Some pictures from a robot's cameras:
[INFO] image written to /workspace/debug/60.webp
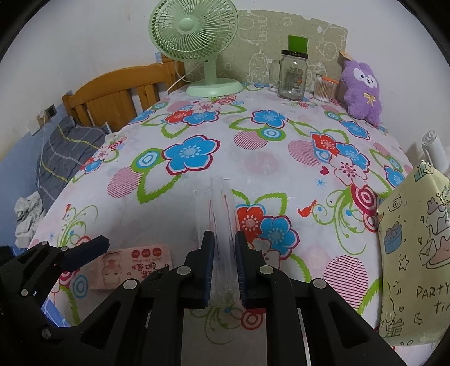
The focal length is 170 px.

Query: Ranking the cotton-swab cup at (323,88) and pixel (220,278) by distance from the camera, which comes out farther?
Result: The cotton-swab cup at (323,88), by depth.
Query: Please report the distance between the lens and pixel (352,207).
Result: Maybe 0.167 meters.
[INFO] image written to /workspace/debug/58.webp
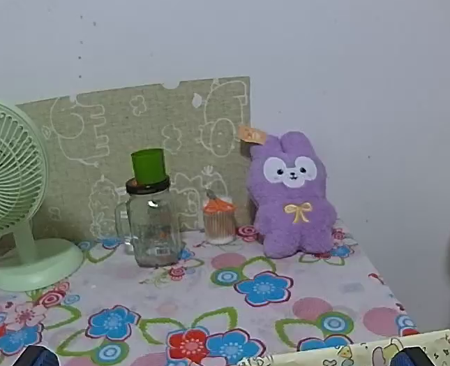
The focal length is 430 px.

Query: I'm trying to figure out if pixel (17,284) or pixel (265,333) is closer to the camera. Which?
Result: I'd say pixel (265,333).
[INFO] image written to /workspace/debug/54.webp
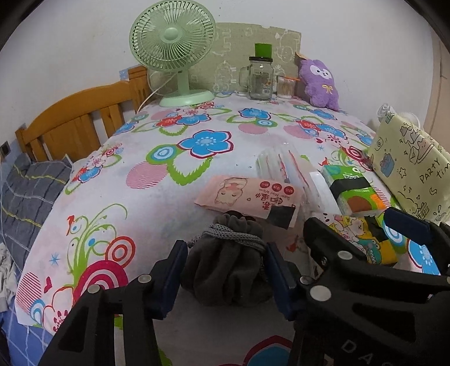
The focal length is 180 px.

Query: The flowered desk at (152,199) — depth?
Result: It's about 0.172 meters away.
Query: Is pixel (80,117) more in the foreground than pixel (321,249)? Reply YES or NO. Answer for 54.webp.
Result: NO
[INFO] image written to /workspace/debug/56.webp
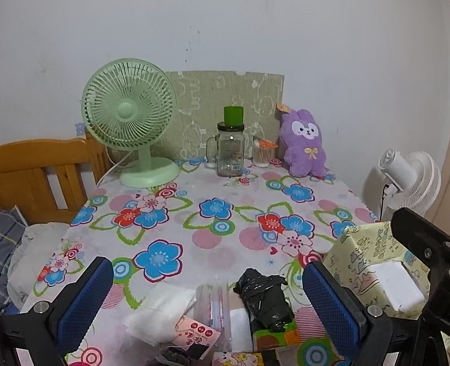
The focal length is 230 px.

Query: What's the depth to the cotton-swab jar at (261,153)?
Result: The cotton-swab jar at (261,153) sits about 0.670 meters away.
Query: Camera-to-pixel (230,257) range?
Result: Estimated at 0.362 meters.
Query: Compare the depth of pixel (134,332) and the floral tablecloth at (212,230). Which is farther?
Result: Probably the floral tablecloth at (212,230).
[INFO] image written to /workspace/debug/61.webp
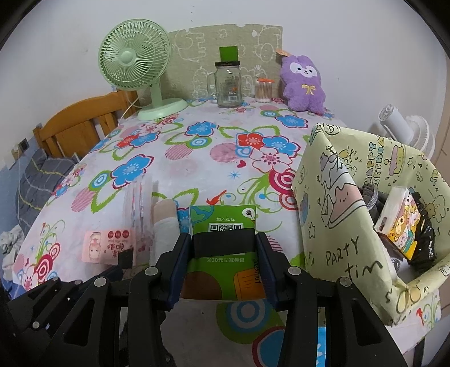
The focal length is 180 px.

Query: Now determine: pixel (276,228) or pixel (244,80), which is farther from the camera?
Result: Pixel (244,80), it's more distant.
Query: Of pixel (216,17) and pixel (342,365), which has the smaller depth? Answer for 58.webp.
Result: I'd say pixel (342,365).
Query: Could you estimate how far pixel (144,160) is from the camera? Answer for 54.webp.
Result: Pixel (144,160) sits about 0.235 meters away.
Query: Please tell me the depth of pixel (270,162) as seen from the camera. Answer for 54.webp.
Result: That's 0.189 meters.
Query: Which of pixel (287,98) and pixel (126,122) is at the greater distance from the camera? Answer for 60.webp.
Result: Pixel (126,122), I'd say.
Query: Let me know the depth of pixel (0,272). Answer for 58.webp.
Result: It's roughly 0.664 meters from the lens.
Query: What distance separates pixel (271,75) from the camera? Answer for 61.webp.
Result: The depth is 0.520 meters.
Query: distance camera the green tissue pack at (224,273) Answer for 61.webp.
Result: 0.094 meters.
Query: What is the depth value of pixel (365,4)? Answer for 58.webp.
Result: Estimated at 0.719 meters.
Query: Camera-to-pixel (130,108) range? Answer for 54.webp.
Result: Pixel (130,108) sits about 0.596 meters away.
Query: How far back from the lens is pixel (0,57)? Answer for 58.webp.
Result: 0.702 meters or so.
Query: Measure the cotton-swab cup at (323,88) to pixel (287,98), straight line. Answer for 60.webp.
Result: Best guess: 0.134 meters.
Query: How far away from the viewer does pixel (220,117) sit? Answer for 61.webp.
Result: About 0.427 meters.
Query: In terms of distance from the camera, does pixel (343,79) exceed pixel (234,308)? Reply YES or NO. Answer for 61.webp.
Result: YES
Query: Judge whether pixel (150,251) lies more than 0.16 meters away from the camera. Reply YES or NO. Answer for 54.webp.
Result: NO
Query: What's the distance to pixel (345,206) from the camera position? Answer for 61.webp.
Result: About 0.081 meters from the camera.
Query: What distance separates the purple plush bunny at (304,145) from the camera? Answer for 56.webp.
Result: Depth: 0.628 meters.
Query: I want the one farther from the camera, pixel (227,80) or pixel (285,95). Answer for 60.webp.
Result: I'd go with pixel (227,80).
